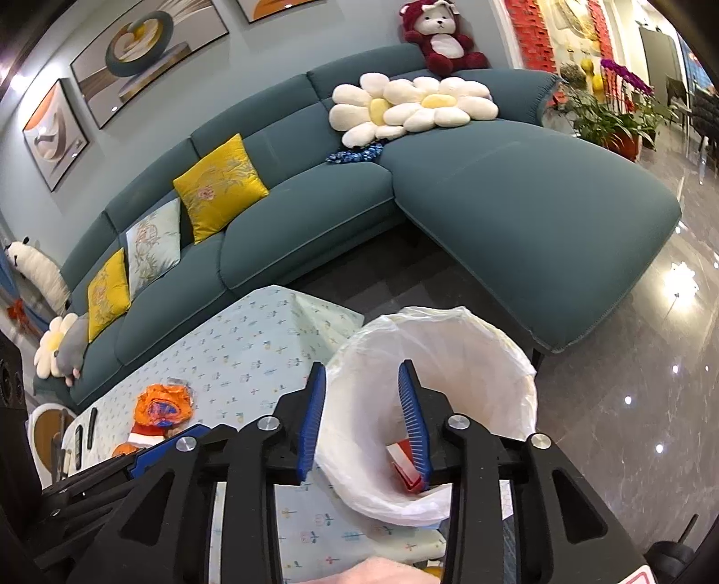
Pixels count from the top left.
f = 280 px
For my depth test, please say which of the spot at pixel (545, 385) and the spot at pixel (291, 413) is the farther object.

spot at pixel (545, 385)

Camera-to-spot at pixel (264, 391) range in cm?

39.3

Which one's further back, the spot at pixel (283, 215) or the spot at pixel (199, 412)?

spot at pixel (283, 215)

Of the spot at pixel (168, 257) and the spot at pixel (336, 148), which sits deeper in the scene?

spot at pixel (336, 148)

